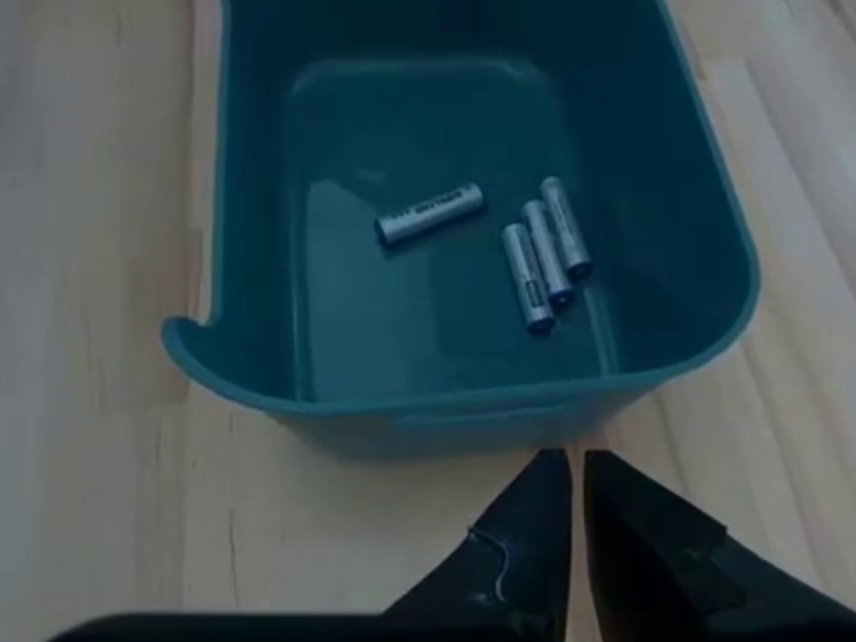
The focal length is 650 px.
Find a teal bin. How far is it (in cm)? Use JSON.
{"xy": [403, 99], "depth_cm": 27.6}
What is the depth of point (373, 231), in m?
0.25
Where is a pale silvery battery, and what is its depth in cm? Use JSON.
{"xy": [571, 241], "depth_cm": 24.5}
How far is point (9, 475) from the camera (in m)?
0.20
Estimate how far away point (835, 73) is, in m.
0.32
